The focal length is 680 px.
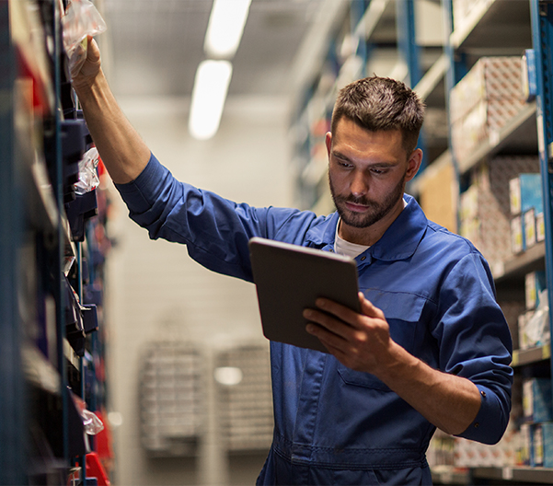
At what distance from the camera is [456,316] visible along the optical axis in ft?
5.95

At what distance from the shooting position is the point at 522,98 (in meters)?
3.45

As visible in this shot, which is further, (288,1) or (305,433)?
(288,1)

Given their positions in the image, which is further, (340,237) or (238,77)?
(238,77)

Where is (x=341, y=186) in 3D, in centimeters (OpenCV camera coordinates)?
(19, -16, 195)

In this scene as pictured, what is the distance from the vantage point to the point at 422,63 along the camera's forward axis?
5453 mm

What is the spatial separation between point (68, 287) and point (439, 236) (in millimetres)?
1044

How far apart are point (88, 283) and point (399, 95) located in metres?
1.82

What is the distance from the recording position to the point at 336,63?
695cm

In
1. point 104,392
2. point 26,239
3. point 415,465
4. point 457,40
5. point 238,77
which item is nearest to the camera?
point 26,239

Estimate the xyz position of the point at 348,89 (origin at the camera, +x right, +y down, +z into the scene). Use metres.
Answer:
(0.21, -0.45, 2.01)

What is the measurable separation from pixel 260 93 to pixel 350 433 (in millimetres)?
8364

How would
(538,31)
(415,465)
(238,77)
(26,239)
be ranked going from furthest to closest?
(238,77)
(538,31)
(415,465)
(26,239)

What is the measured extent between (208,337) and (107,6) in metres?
4.32

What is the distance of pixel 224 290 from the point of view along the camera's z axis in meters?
9.30

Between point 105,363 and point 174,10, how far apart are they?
13.6ft

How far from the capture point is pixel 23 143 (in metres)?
1.01

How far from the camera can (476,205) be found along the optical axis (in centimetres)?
359

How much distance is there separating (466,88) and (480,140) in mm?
325

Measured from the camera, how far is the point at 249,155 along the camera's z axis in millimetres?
9781

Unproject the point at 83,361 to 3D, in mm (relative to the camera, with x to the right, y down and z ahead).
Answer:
(-633, 387, 2244)

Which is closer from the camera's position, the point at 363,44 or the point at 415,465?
the point at 415,465

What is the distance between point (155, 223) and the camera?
2.04m
